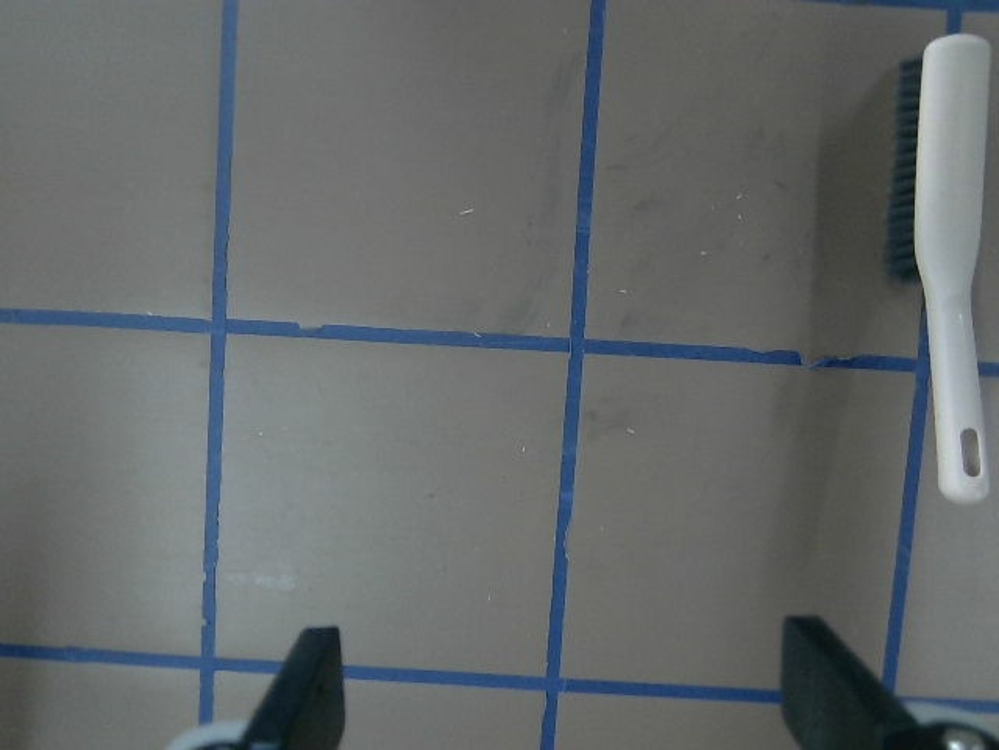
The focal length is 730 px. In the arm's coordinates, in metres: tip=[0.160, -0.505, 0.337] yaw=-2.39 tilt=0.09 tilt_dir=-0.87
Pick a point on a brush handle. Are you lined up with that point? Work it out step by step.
Brush handle: pixel (956, 61)
Spot straight below the gripper: (523, 455)
Offset right in the picture ≈ 0.260 m
Offset up in the picture ≈ 0.236 m
Picture right, in the arm's axes = (cos(yaw), sin(yaw)) = (cos(-2.39), sin(-2.39)) = (-0.731, -0.683)
Picture up, in the arm's axes = (-sin(yaw), cos(yaw)) = (0.683, -0.731)
Move = offset right × picture right + offset up × picture up = 0.260 × (-0.731, -0.683) + 0.236 × (0.683, -0.731) = (-0.029, -0.350) m
Target = tip + move = (0.160, -0.505) + (-0.029, -0.350) = (0.131, -0.855) m
Length of the move = √((-0.029)² + (-0.350)²) = 0.351 m
Lined up (within 0.02 m)? 0.351 ≥ 0.02, so no
